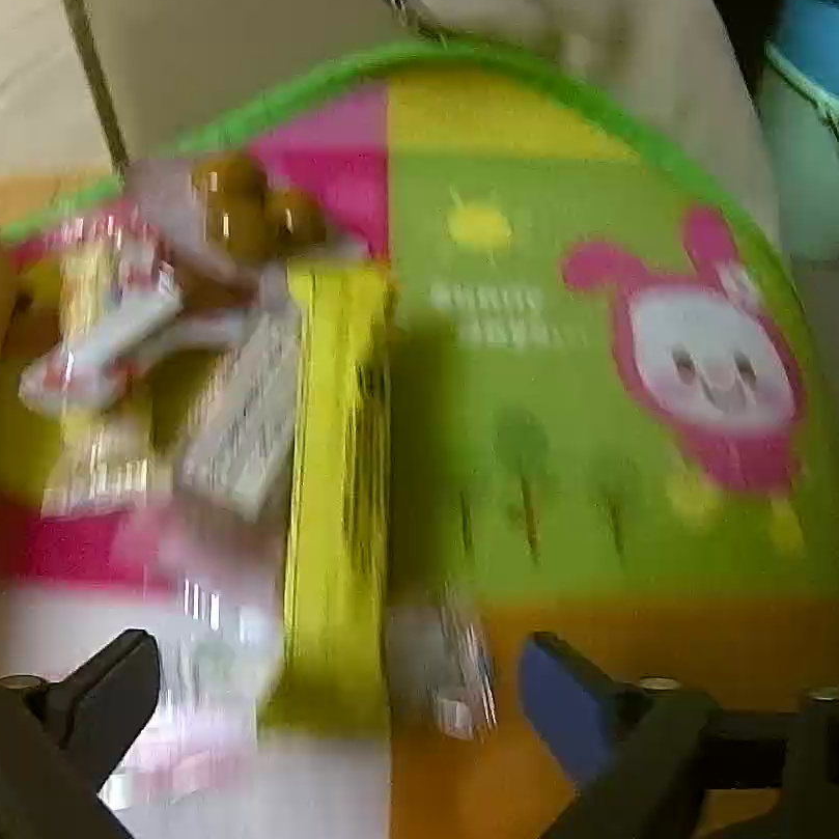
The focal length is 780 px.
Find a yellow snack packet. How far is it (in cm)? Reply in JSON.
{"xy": [333, 690], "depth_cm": 18.8}
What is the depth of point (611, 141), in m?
0.301
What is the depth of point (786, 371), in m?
0.267
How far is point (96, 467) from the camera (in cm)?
23.1
